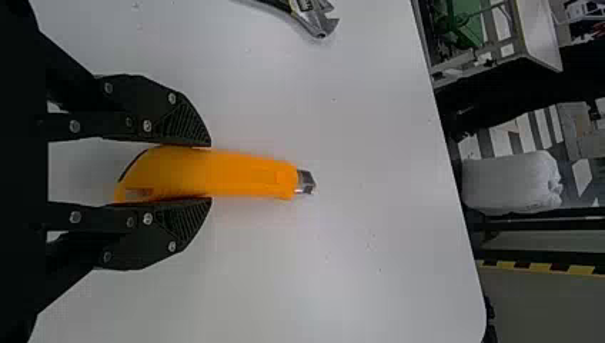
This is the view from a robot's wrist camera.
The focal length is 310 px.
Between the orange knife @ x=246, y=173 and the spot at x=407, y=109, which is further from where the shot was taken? the spot at x=407, y=109
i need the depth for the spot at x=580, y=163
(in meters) 5.608 m
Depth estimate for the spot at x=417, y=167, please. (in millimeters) 395 mm
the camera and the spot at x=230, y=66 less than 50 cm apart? yes
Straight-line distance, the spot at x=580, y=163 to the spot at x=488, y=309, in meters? 5.271 m
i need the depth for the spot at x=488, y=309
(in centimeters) 206.7 cm
